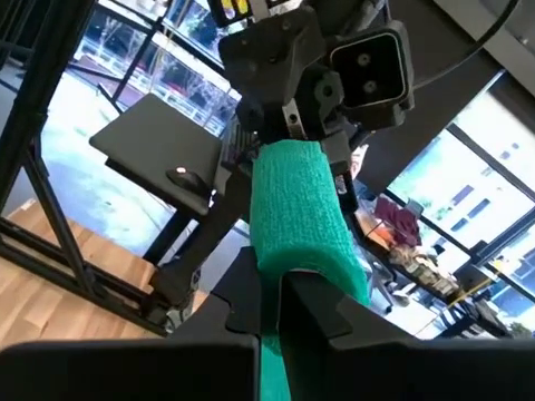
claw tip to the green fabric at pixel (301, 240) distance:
2.0cm.
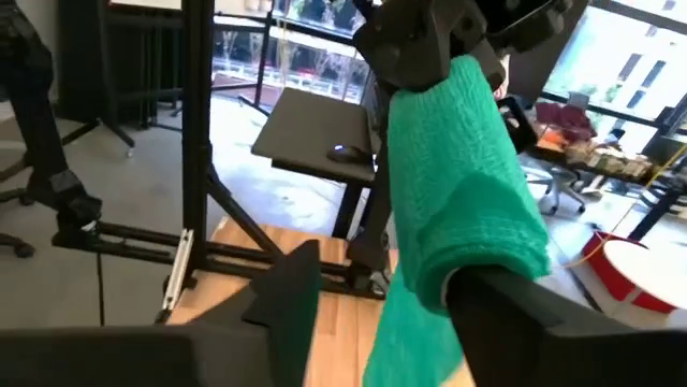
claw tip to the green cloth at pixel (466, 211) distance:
3.1cm.
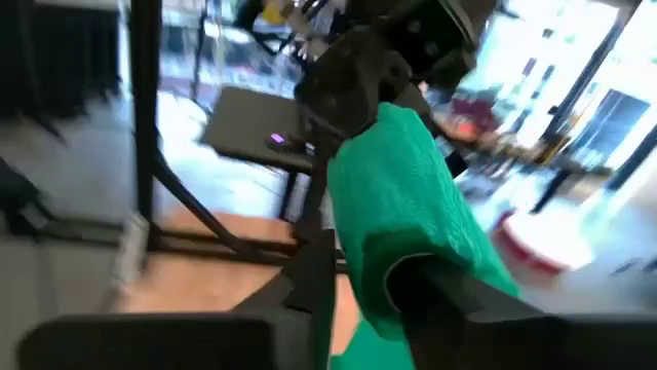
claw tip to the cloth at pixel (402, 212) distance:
2.7cm.
